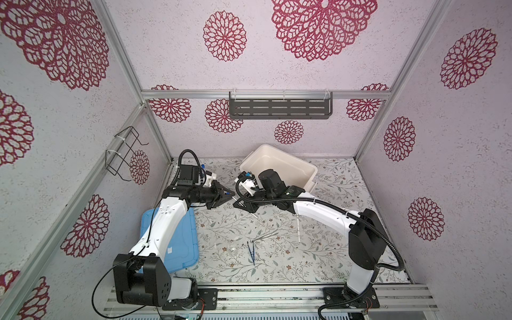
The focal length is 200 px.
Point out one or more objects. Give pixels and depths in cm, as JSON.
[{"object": "blue tweezers", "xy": [252, 252], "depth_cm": 86.8}, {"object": "clear petri dish", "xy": [233, 250], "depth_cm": 87.8}]
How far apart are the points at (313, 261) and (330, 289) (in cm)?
11.7
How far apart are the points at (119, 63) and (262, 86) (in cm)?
60.7
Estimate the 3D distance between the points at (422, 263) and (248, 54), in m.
1.124
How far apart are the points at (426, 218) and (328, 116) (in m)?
0.586
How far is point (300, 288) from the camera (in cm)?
78.7
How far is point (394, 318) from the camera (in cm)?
72.3
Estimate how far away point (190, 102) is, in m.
0.999
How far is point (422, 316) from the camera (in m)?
0.726
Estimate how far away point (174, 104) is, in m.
1.005
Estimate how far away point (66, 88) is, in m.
0.589
